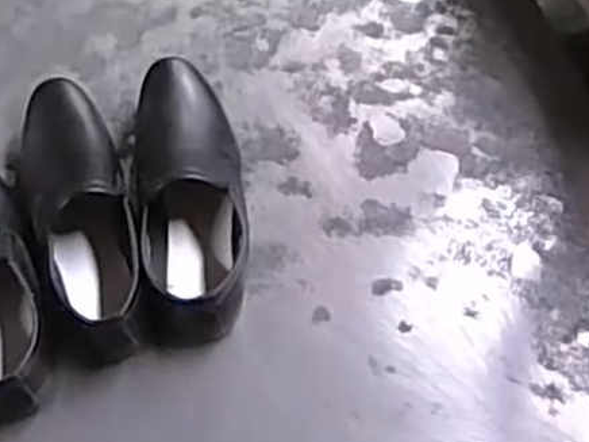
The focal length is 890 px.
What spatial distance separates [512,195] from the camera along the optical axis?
0.874 metres

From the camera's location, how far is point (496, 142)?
0.904m

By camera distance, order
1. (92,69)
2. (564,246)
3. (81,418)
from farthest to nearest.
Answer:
1. (92,69)
2. (564,246)
3. (81,418)

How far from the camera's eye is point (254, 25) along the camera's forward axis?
0.971 metres

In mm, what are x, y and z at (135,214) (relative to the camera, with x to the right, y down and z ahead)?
(-143, -6, 788)

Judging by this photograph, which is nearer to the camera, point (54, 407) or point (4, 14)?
point (54, 407)

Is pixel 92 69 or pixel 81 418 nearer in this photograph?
pixel 81 418

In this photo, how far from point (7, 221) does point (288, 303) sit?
0.268 metres

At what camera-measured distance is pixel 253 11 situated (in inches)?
38.53

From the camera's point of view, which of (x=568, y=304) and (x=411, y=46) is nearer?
(x=568, y=304)

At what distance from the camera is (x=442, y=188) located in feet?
2.871

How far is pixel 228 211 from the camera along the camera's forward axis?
0.831 meters

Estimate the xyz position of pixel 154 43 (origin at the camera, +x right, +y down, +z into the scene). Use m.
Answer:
(-0.152, -0.193, 0.957)

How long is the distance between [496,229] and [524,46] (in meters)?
0.238

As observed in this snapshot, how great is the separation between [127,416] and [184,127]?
0.282 meters

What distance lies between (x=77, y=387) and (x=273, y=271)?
0.674ft

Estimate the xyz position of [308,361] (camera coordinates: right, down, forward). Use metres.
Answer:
(0.012, 0.124, 0.782)

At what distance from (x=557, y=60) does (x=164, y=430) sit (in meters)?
0.573

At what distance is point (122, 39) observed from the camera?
0.959 metres

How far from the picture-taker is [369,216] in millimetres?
855

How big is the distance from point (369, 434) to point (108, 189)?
309mm

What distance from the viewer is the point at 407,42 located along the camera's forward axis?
964 mm

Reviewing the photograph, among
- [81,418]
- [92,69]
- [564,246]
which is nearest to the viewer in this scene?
[81,418]
